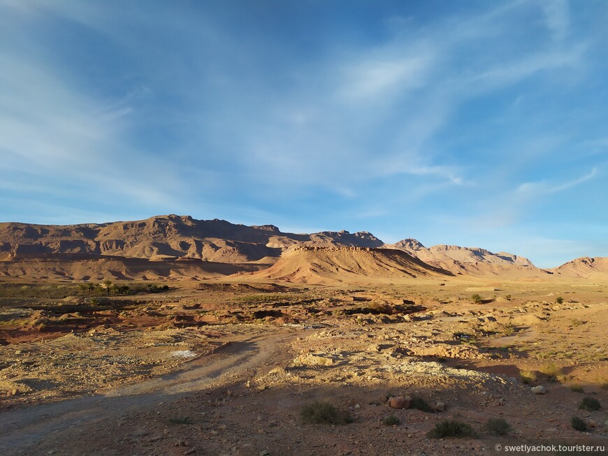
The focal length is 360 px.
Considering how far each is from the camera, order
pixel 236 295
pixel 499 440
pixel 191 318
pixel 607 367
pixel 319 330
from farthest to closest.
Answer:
pixel 236 295, pixel 191 318, pixel 319 330, pixel 607 367, pixel 499 440

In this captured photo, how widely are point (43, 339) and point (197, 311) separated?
19.2 metres

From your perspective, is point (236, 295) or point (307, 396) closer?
point (307, 396)

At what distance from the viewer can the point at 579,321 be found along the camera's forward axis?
29.2 m

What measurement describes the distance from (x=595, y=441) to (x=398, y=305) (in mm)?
40933

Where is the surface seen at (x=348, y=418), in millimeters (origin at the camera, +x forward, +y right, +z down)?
(9125, 1113, 4784)

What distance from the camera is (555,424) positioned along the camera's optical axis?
8.49 metres

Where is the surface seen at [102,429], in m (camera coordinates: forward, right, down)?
(8.55, -4.74, 4.73)

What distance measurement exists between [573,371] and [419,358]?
234 inches

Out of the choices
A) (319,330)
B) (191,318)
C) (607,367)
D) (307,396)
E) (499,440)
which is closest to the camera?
(499,440)

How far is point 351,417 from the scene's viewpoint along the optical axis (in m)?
9.34

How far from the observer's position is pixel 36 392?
11.7 meters

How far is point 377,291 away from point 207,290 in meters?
31.9

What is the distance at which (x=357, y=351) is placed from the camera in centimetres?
1923

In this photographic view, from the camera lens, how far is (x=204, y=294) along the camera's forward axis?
6203 centimetres

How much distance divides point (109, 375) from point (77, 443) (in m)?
7.11

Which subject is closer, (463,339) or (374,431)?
(374,431)

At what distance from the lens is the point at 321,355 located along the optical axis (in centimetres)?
1731

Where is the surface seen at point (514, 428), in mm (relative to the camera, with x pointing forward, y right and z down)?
(8305, 4808, 4577)

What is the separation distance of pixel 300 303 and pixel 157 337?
28.9 meters

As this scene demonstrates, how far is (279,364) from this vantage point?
16.3 metres

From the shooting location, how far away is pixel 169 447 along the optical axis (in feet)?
24.7
